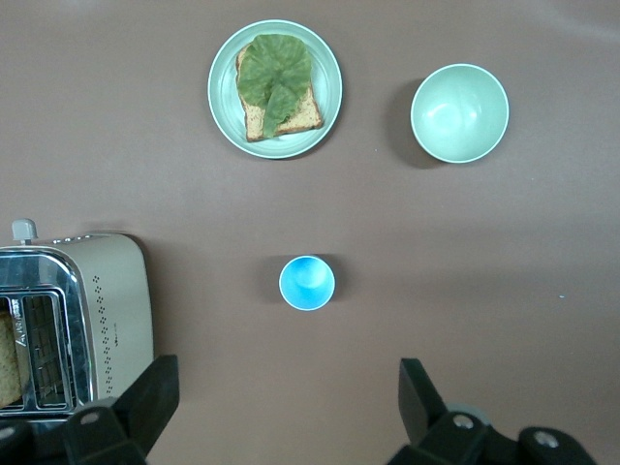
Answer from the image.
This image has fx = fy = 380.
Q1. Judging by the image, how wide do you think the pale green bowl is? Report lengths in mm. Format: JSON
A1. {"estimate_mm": 133}

